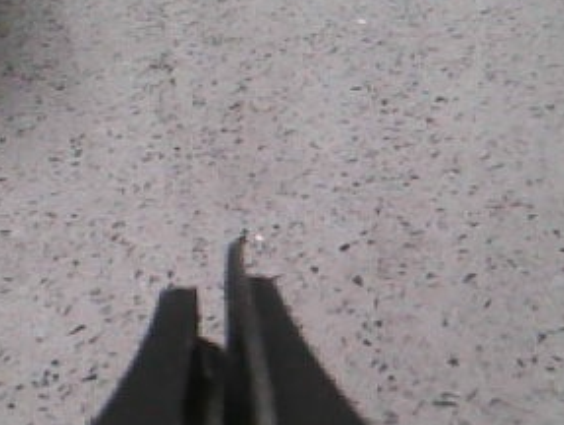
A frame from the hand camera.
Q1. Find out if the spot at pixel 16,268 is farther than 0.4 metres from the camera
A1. Nope

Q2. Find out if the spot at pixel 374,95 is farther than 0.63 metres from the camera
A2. Nope

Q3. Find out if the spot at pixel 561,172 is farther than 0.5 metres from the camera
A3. Nope

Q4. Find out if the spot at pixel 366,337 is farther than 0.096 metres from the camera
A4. Yep

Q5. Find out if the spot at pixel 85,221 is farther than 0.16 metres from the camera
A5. Yep

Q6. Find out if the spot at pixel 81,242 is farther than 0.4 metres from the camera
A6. Nope

